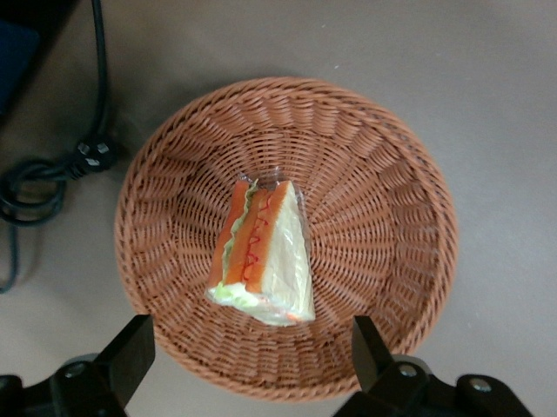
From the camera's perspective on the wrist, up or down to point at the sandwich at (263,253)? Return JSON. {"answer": "up"}
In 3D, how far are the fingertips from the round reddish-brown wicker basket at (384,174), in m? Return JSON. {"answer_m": 0.192}
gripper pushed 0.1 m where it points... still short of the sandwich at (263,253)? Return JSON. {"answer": false}
